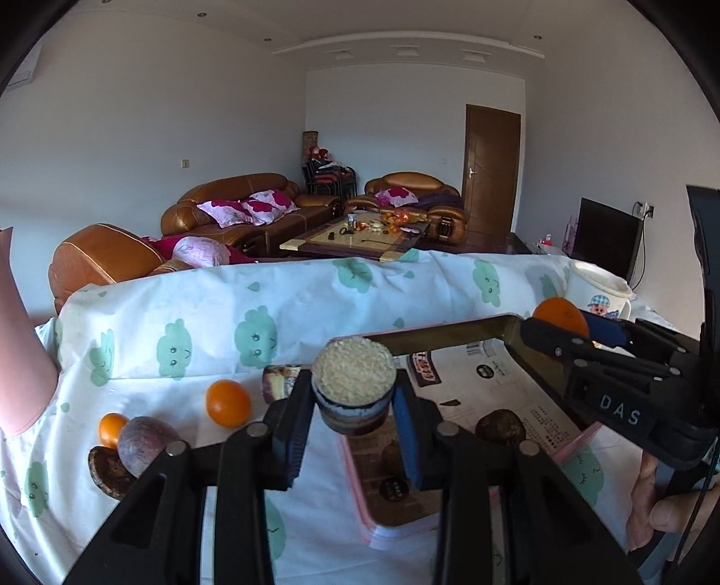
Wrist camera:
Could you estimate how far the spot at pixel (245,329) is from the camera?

About 258 mm.

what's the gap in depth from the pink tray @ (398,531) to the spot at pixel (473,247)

About 3212 mm further away.

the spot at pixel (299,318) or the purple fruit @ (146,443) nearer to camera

The purple fruit @ (146,443) is closer.

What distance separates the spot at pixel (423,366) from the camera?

Close to 243 mm.

